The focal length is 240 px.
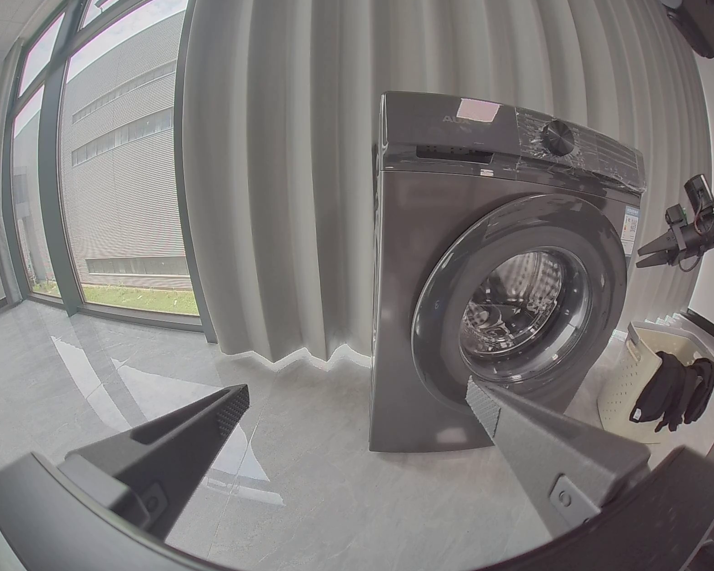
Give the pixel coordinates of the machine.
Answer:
(508,284)

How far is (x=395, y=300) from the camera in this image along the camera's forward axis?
40.5 centimetres

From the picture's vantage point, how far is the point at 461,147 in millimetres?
292

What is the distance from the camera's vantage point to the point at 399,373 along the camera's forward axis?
1.528ft

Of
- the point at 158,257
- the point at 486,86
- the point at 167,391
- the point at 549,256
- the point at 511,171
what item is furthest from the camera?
the point at 158,257

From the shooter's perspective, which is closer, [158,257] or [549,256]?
[549,256]

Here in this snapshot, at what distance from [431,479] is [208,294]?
97.0cm

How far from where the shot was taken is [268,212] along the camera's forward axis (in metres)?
0.733

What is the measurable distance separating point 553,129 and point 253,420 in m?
1.052

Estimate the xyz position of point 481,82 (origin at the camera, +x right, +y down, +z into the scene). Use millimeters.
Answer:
(433, -685, 579)

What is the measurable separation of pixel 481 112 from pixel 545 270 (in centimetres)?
33.2

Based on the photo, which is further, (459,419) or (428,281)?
(459,419)

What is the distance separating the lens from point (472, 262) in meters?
0.338

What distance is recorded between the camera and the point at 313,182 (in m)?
0.675

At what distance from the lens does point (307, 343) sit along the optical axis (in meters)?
0.972

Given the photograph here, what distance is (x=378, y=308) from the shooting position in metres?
0.416

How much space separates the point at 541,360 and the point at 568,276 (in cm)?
19.8

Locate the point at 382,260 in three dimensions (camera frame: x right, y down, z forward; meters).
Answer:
(0.041, -0.041, 0.381)
